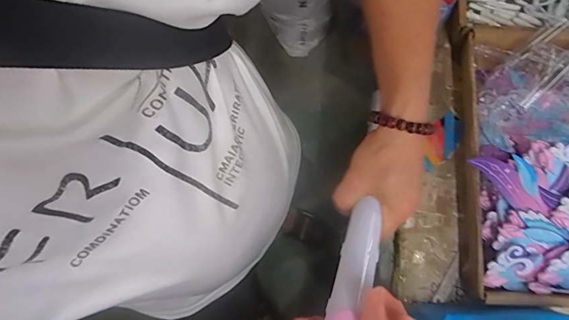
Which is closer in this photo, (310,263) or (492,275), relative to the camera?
(492,275)

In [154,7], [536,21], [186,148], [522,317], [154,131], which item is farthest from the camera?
[536,21]

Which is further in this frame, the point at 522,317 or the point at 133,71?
the point at 522,317

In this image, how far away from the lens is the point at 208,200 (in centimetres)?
31.4

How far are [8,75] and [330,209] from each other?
3.633 feet

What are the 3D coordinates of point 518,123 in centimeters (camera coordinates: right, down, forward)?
(33.0, -5.1, 51.7)

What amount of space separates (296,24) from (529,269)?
43.15 inches

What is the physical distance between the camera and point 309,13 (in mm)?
1295

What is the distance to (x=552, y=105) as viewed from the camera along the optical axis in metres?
0.500

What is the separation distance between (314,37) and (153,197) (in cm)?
120.6

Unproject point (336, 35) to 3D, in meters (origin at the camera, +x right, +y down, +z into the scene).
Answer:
(0.185, -0.421, 1.359)

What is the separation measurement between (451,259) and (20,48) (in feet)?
1.658

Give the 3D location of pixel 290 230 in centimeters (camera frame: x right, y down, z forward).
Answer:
(2.5, 22.3, 123.3)

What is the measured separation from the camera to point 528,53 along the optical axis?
50.1cm

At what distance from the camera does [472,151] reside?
20.04 inches

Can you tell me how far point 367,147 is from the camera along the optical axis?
0.332m

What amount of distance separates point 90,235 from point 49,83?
11.3 cm

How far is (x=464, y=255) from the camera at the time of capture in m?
0.505

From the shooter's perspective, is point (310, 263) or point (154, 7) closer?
point (154, 7)

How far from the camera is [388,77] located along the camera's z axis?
33.0 cm

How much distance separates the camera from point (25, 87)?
0.636 ft

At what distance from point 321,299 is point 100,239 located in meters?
0.940

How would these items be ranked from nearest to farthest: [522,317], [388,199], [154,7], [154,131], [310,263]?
1. [154,7]
2. [154,131]
3. [388,199]
4. [522,317]
5. [310,263]
